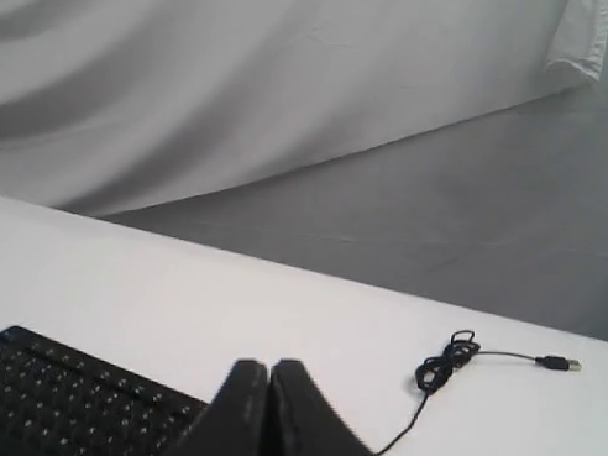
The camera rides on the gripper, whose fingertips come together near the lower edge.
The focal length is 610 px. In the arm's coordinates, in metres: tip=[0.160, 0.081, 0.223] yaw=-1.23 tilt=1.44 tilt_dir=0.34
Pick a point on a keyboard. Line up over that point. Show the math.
Keyboard: pixel (40, 424)
Going straight down, the gripper lands: below the image
Error right in the image ≈ -0.160 m
Error up in the image ≈ 0.268 m
Image right, in the arm's axes = (cos(yaw), sin(yaw)) = (cos(-1.23), sin(-1.23)) = (0.334, -0.942)
Image up, in the arm's axes = (-sin(yaw), cos(yaw)) = (0.942, 0.334)
Move = error right × image right + error up × image up = -0.160 × (0.334, -0.942) + 0.268 × (0.942, 0.334) = (0.199, 0.240) m
Target = tip + move = (0.160, 0.081) + (0.199, 0.240) = (0.359, 0.321) m
Distance to move = √(0.199² + 0.240²) = 0.312 m
Lined up to begin with (within 0.02 m)? 0.312 ≥ 0.02, so no
